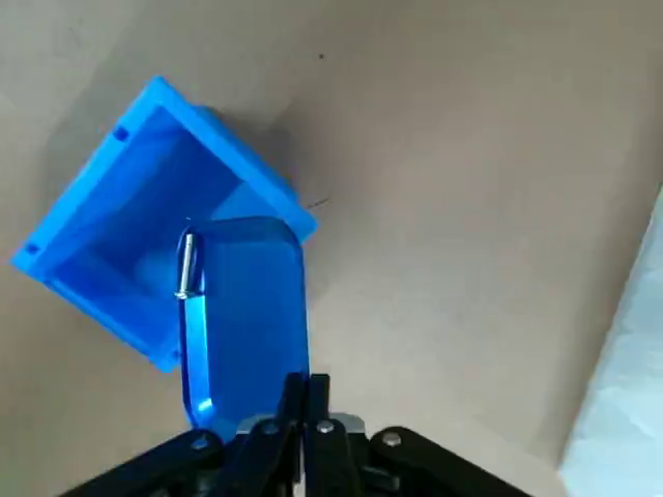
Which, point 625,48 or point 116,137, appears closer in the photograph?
point 116,137

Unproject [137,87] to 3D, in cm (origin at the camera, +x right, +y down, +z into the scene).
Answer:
(-13.3, -11.1, 27.1)

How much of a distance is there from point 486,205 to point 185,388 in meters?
0.238

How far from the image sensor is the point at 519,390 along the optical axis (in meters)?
0.356

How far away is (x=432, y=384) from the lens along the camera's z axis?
0.354 meters

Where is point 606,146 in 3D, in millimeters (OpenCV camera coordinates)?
(195, -74, 284)

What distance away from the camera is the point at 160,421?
1.209ft

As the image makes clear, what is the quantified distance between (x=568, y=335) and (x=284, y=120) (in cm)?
29.0

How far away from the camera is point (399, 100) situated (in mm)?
274

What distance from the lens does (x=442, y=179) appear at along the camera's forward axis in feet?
0.959

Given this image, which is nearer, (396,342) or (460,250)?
(460,250)

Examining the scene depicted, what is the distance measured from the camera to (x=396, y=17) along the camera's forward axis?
0.843 ft

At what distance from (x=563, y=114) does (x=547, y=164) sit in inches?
1.36

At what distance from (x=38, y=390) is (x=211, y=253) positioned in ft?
1.018

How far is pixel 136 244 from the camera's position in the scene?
12.04 inches

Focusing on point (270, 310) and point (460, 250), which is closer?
point (270, 310)

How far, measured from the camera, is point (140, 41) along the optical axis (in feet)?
0.860

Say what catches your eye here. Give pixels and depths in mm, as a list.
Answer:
- open blue storage box [124, 222]: 294 mm
- small blue parts tray [249, 311]: 167 mm
- long silver screw [185, 266]: 164 mm
